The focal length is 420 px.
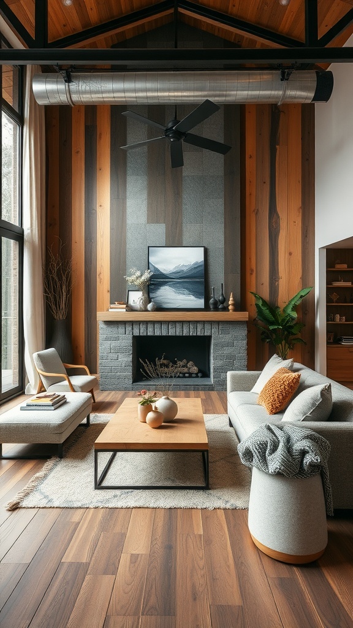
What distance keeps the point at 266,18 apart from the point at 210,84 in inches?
59.0

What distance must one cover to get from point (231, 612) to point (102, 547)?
76 cm

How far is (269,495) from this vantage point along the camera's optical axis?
205 cm

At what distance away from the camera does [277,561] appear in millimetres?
2041

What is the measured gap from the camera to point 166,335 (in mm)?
6418

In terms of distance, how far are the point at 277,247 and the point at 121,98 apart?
319 centimetres

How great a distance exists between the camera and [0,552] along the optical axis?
212cm

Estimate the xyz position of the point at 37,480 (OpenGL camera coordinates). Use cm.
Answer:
(-98, -118, -293)

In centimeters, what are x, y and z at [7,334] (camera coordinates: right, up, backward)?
(-220, -27, -539)

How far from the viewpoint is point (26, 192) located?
574 cm

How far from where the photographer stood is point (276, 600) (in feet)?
5.83

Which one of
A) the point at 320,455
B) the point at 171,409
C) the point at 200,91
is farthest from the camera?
the point at 200,91

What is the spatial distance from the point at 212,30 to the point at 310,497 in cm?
688

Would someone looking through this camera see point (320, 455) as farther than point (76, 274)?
No

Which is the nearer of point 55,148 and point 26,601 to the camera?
point 26,601

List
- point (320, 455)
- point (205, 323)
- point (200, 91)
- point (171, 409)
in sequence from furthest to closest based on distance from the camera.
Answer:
point (205, 323) > point (200, 91) > point (171, 409) > point (320, 455)

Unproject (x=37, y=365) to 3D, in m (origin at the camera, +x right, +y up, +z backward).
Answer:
(-1.51, -0.56, -4.51)

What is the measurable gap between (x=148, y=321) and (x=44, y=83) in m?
3.28

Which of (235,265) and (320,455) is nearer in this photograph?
(320,455)

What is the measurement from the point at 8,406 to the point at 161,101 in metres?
4.21

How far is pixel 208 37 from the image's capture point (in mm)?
6512

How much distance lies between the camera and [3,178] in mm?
5316

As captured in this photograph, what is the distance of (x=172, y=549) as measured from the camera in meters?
2.16
